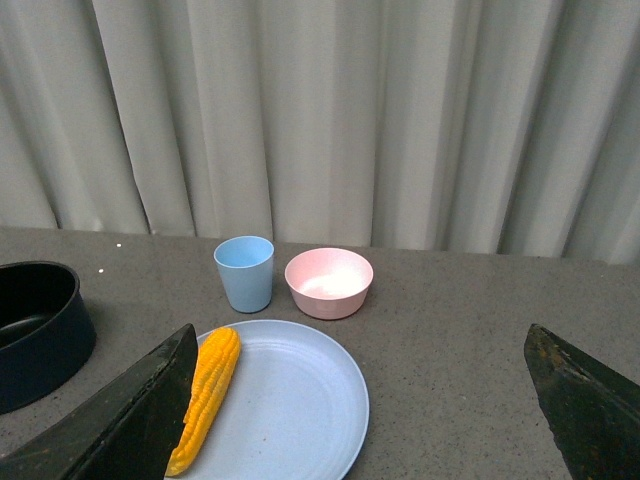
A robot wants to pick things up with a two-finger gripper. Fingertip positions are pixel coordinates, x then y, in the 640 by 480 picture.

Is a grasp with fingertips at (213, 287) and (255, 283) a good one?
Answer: No

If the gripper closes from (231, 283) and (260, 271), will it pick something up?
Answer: No

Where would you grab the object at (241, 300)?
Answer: [[213, 286], [281, 275]]

